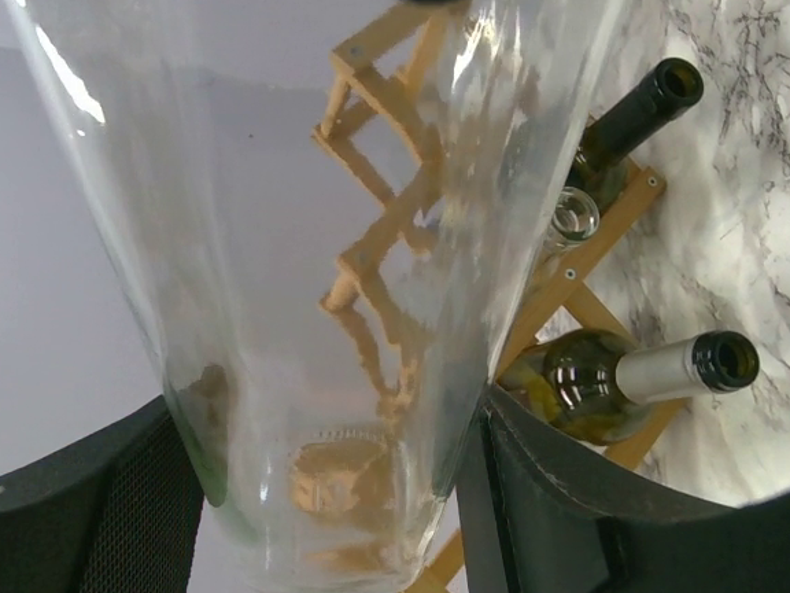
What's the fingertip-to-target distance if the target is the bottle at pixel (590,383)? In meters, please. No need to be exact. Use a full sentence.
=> The distance from the fingertips to the bottle at pixel (590,383) is 0.24 m.
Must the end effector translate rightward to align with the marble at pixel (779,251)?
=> yes
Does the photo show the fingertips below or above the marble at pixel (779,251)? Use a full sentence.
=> The fingertips appear below the marble at pixel (779,251) in the photo.
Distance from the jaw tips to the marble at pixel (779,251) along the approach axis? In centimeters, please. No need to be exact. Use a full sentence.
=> Projected onto the approach axis, the distance from the fingertips to the marble at pixel (779,251) comes to 16 cm.
